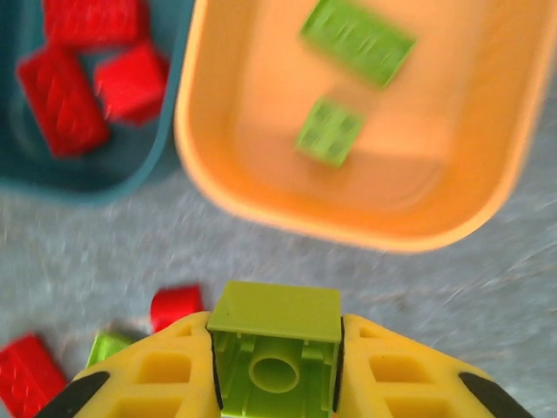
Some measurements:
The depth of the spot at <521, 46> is 16 centimetres.
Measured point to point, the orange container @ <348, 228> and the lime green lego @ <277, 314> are 9 centimetres apart.
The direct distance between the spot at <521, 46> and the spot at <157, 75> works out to 19 centimetres.
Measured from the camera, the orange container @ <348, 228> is 16 centimetres away.
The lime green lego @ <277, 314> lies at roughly 8 centimetres from the camera.
